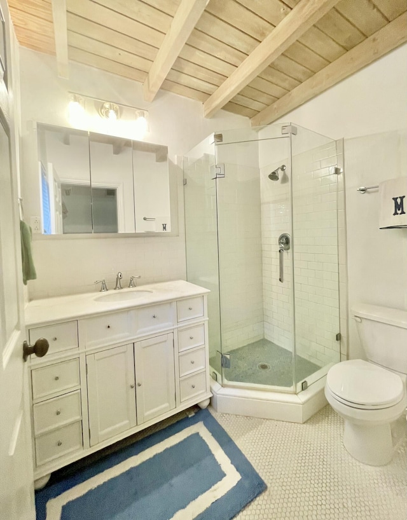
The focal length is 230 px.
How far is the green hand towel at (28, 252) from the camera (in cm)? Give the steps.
Edges: (22, 220), (27, 283)
Physical size ≈ 32.1 cm
Size in the image = √((27 − 22)² + (283 − 220)²) = 63 px
Depth = focal length × physical size / size in the image = 230 × 32.1 / 63 = 117.2 cm
